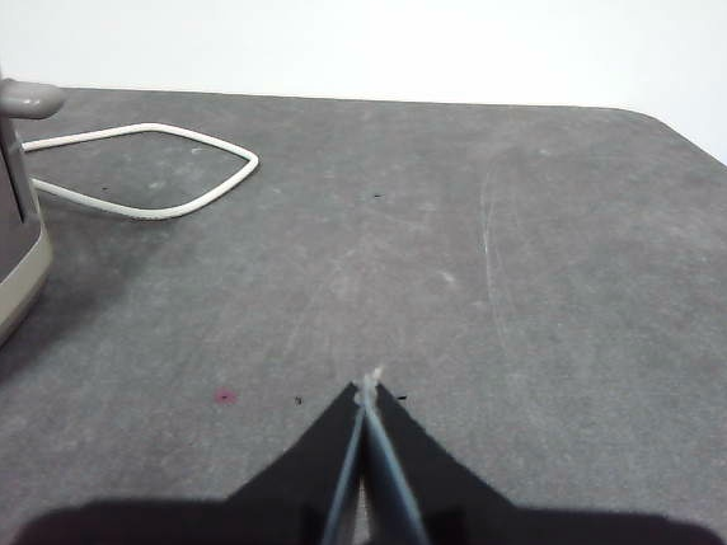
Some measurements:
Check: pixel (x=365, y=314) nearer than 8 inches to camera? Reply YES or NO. NO
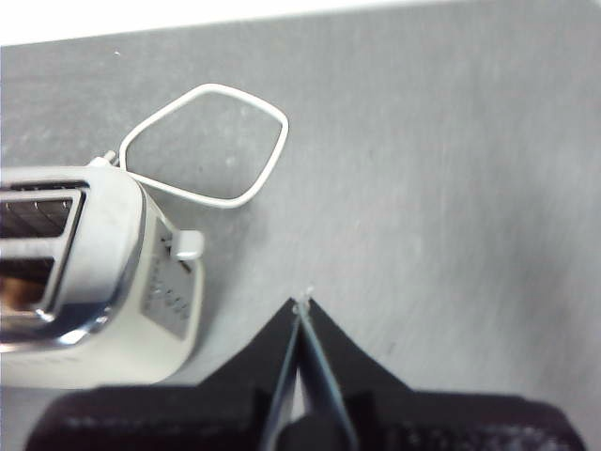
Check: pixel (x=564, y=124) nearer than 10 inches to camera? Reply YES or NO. NO
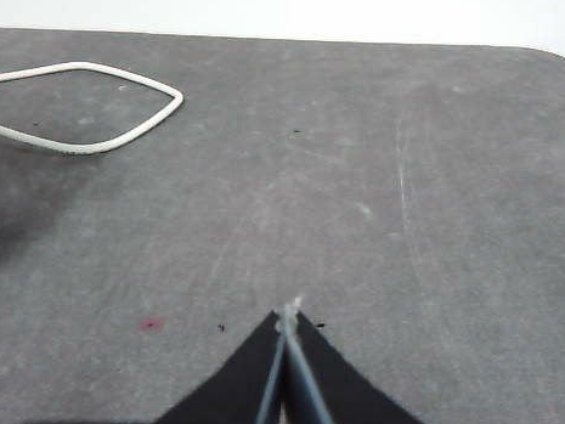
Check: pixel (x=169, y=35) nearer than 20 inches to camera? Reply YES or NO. NO
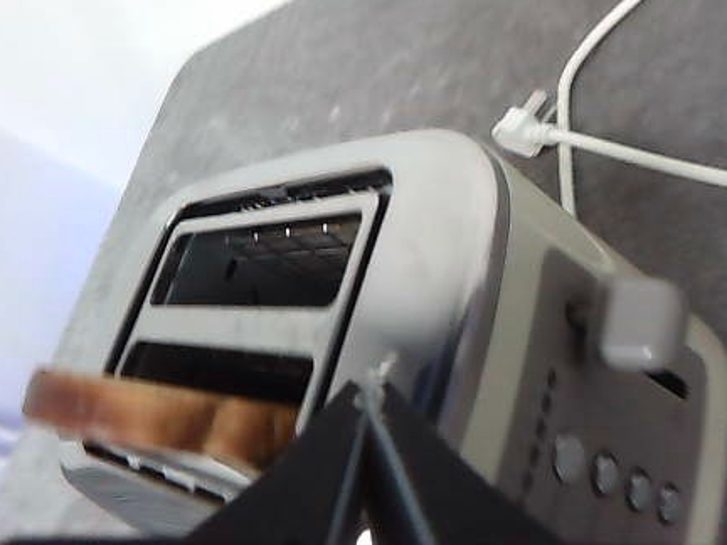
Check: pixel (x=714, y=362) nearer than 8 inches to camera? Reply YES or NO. NO
